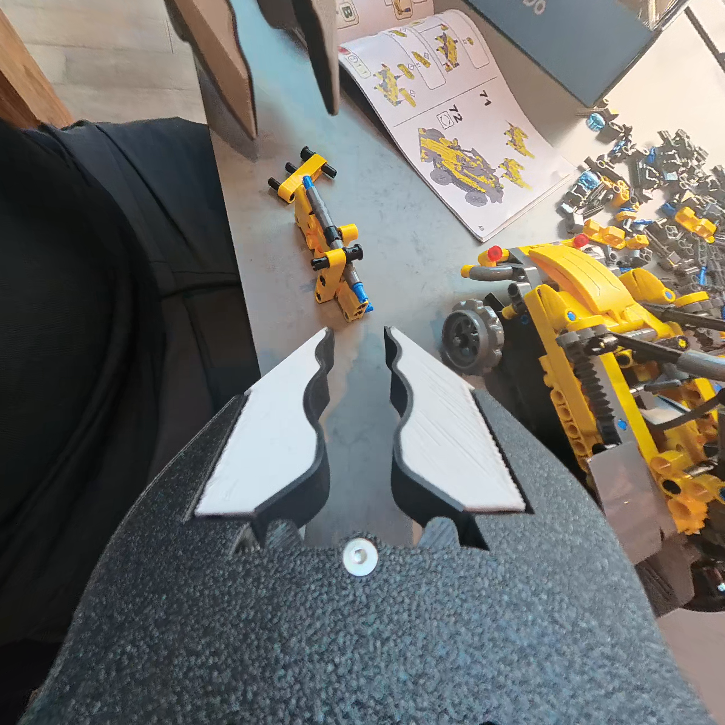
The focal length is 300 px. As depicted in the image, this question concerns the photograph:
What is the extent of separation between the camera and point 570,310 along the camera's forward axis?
0.438ft

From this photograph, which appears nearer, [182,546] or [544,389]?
[182,546]

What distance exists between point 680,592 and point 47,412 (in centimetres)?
29.4

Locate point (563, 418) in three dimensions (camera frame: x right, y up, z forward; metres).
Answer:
(0.094, -0.026, 0.142)

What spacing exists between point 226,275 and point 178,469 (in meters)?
0.244

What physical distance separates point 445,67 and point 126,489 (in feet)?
1.209

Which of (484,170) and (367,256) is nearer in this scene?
(367,256)

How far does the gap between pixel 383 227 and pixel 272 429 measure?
6.12 inches

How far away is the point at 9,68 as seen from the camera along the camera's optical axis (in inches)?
23.35

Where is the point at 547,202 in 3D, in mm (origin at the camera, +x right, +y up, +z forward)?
(141, 122, 232)

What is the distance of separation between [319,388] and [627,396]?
0.127 meters

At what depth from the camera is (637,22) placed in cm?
22.5

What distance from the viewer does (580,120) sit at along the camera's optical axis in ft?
0.889

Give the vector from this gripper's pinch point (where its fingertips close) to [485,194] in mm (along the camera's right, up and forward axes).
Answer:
(88, 106, 64)

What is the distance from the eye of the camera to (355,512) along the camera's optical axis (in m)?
0.143

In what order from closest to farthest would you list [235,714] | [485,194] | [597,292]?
1. [235,714]
2. [597,292]
3. [485,194]

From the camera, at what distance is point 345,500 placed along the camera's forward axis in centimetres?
14.4

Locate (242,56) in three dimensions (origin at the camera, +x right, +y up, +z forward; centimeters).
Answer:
(-5.5, 14.1, 14.1)

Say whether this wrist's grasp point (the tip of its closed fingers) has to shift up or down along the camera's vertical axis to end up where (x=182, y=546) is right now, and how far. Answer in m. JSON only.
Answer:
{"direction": "down", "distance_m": 0.048}

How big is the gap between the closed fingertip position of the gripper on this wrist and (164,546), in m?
0.114

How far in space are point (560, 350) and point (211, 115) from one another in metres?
0.237

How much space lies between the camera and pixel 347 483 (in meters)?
0.146

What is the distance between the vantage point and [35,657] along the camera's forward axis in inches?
9.04

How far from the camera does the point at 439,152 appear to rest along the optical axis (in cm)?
21.8

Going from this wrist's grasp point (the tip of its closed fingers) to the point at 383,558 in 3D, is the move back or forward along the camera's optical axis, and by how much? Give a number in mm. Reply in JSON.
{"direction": "back", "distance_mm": 101}

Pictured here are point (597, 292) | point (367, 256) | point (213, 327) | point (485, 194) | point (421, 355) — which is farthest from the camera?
point (213, 327)

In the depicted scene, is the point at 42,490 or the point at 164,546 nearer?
the point at 164,546
